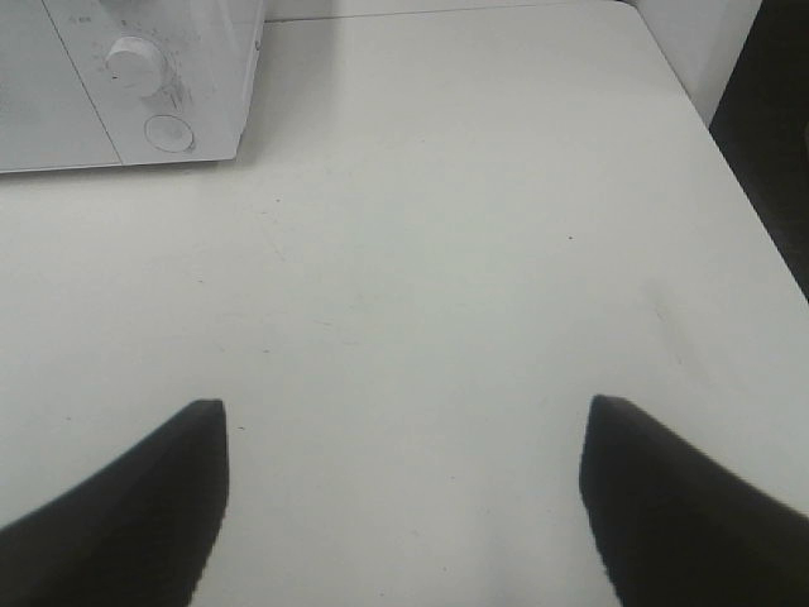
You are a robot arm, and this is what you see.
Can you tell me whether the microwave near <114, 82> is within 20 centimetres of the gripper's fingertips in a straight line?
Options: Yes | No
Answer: No
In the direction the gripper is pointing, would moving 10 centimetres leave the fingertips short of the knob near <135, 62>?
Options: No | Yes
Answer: Yes
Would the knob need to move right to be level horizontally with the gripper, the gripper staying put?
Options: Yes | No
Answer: Yes
